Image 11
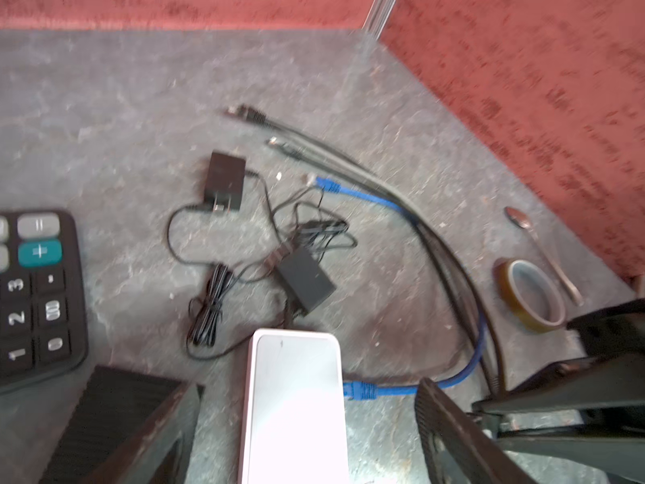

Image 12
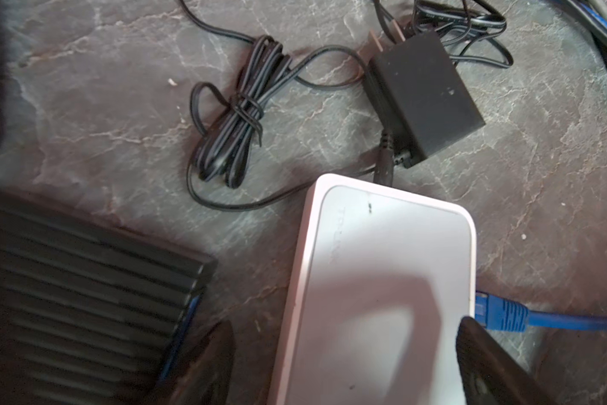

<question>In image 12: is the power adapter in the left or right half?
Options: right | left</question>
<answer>right</answer>
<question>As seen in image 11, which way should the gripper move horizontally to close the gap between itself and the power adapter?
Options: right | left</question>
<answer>left</answer>
